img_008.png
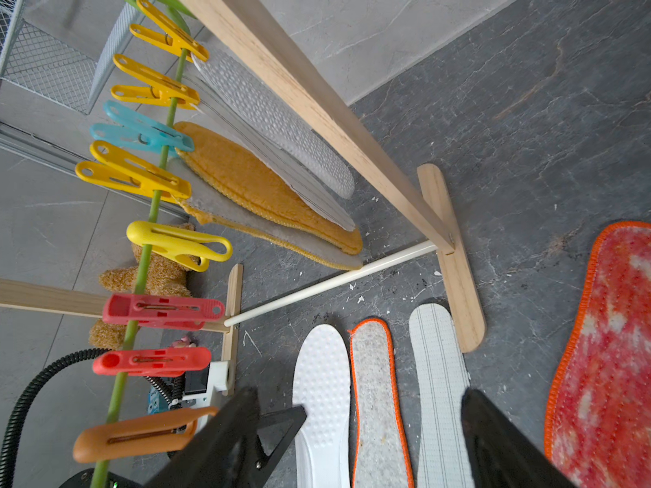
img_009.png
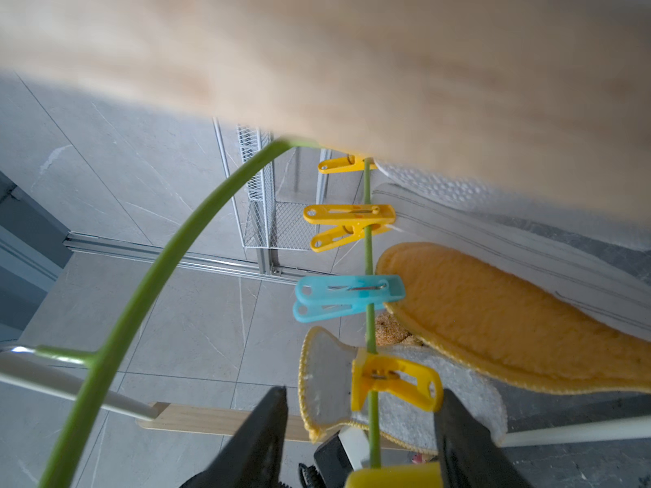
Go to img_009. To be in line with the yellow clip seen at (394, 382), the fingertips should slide 1.2 centimeters right.
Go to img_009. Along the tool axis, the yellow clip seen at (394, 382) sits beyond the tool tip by 1.6 centimeters.
